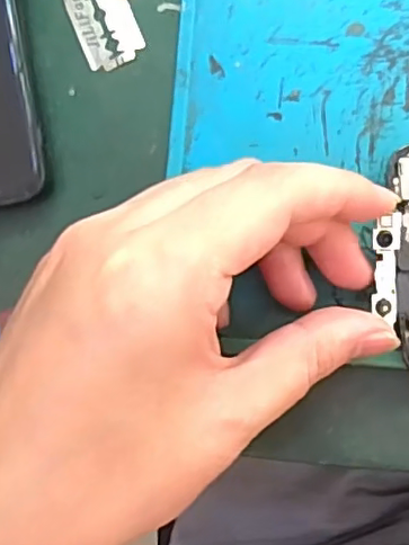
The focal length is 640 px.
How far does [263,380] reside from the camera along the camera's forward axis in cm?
17.8

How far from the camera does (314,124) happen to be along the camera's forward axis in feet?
0.713

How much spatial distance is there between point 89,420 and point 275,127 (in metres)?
0.119

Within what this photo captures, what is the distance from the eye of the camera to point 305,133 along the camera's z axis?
8.58 inches

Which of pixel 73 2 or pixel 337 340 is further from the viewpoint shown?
pixel 73 2

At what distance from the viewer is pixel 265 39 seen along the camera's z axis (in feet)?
0.731

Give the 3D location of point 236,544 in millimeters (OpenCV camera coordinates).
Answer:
(24, 181, 450)

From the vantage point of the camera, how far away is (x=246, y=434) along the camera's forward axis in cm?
17.6

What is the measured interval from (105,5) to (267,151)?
0.279 ft

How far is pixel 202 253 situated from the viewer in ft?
0.500

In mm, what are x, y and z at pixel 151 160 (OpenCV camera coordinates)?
(-18, -41, 235)

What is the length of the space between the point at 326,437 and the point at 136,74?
145 mm

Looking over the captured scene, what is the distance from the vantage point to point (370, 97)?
0.212 m

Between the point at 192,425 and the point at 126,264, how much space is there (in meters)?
0.045

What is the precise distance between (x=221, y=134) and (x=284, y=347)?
0.277 feet

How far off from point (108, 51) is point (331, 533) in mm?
326

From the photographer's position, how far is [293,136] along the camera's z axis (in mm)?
219

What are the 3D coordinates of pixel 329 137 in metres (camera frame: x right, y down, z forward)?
(0.043, -0.047, 0.216)

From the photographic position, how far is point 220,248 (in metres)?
0.155
